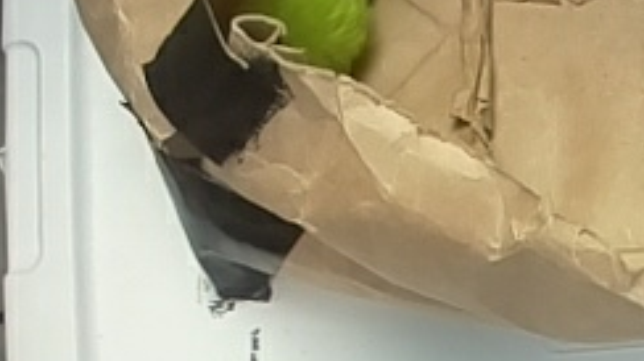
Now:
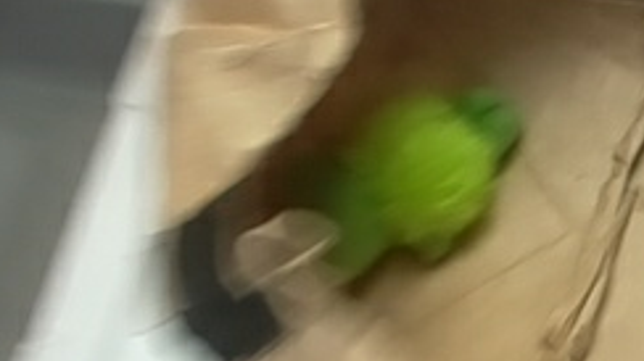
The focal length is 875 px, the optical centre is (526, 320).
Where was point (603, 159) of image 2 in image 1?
out of view
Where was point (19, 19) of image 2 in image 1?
out of view
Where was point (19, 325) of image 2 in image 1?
out of view
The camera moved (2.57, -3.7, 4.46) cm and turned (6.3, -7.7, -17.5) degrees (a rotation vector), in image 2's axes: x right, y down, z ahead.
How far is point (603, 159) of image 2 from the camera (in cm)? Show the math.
Match in image 1: out of view, so can't triangulate
Estimated depth ≈ 26.8 cm
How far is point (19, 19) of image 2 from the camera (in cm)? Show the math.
Match in image 1: out of view, so can't triangulate
Estimated depth ≈ 32.4 cm
